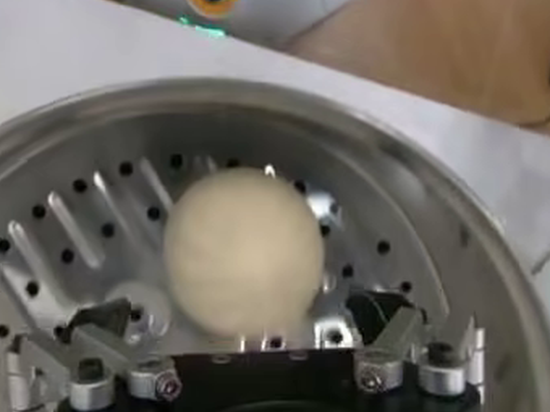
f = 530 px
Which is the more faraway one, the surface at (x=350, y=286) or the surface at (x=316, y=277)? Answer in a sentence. Depth comparison of the surface at (x=350, y=286) and the surface at (x=316, y=277): the farther is the surface at (x=350, y=286).
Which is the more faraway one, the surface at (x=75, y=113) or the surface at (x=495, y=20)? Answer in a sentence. Depth comparison of the surface at (x=75, y=113) and the surface at (x=495, y=20): the farther is the surface at (x=495, y=20).
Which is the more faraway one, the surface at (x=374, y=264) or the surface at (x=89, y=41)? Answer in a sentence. Depth comparison of the surface at (x=374, y=264) and the surface at (x=89, y=41): the farther is the surface at (x=89, y=41).
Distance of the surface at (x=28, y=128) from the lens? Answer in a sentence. The surface at (x=28, y=128) sits 0.177 m from the camera.
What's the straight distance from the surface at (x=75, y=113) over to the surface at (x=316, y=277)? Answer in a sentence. The straight-line distance between the surface at (x=75, y=113) and the surface at (x=316, y=277) is 0.123 m.
